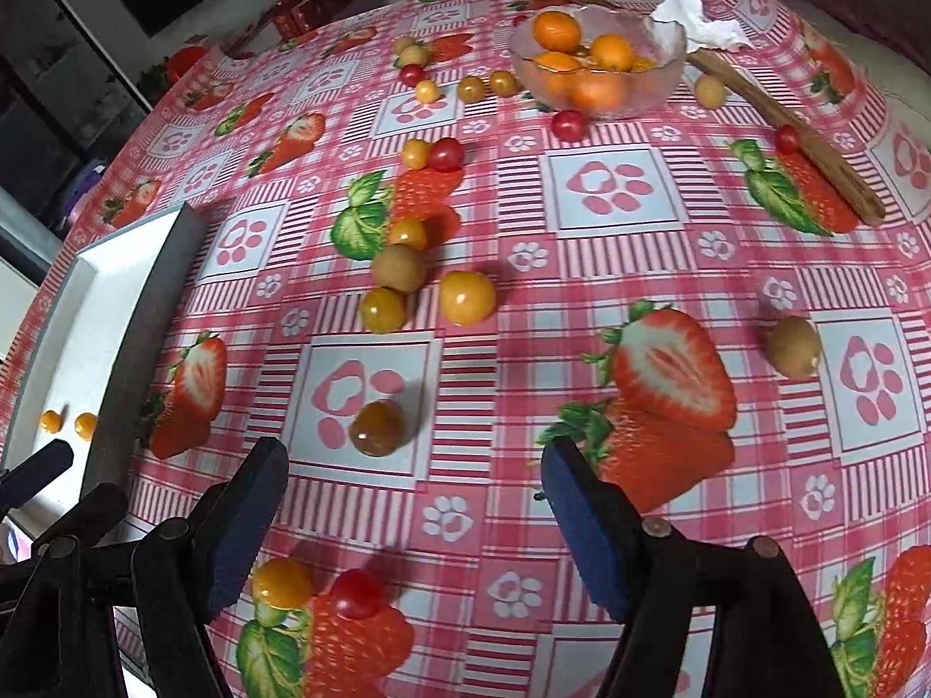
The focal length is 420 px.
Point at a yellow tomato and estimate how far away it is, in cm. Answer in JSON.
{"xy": [383, 314], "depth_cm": 19.2}
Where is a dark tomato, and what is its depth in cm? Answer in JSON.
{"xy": [357, 597], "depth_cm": 13.1}
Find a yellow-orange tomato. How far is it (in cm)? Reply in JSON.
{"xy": [281, 585], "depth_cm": 14.1}
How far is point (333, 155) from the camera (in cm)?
30.5
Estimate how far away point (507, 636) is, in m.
0.120
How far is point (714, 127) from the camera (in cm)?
19.5
